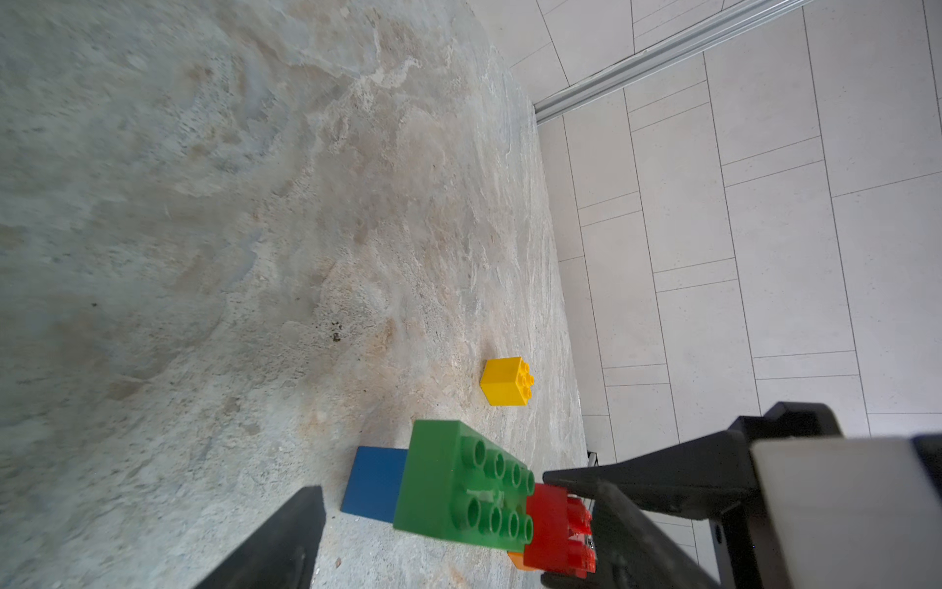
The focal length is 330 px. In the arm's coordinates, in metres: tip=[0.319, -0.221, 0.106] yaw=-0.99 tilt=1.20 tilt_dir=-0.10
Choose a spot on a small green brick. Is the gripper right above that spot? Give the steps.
Small green brick: pixel (462, 501)
Going straight down, the gripper lands at: (456, 495)
Error right in the picture ~ 0.000 m
Error up in the picture ~ -0.001 m
Picture right, in the arm's axes = (cos(yaw), sin(yaw)) = (cos(-0.99), sin(-0.99)) = (0.549, -0.836)
Picture up, in the arm's axes = (-sin(yaw), cos(yaw)) = (0.836, 0.549)
Move = error right * picture right + error up * picture up = 0.000 * (0.549, -0.836) + (-0.001) * (0.836, 0.549) = (-0.001, -0.001) m
Goal = tip + move = (0.319, -0.221) + (-0.001, -0.001) = (0.318, -0.222) m
Length of the move = sqrt((-0.001)**2 + (-0.001)**2) = 0.001 m
Lined up (within 0.02 m)? 0.001 < 0.02, so yes
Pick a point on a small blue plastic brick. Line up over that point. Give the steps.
Small blue plastic brick: pixel (371, 495)
Going straight down, the gripper lands at: (456, 495)
Error right in the picture ~ 0.039 m (as if seen from straight overhead; perspective puts the point's pixel left of the landing spot)
Error up in the picture ~ -0.010 m
Picture right, in the arm's axes = (cos(yaw), sin(yaw)) = (cos(-0.99), sin(-0.99)) = (0.549, -0.836)
Picture up, in the arm's axes = (-sin(yaw), cos(yaw)) = (0.836, 0.549)
Move = error right * picture right + error up * picture up = 0.039 * (0.549, -0.836) + (-0.010) * (0.836, 0.549) = (0.013, -0.038) m
Goal = tip + move = (0.319, -0.221) + (0.013, -0.038) = (0.332, -0.259) m
Length of the move = sqrt(0.013**2 + (-0.038)**2) = 0.040 m
Lined up already (within 0.02 m)? 0.040 >= 0.02, so no
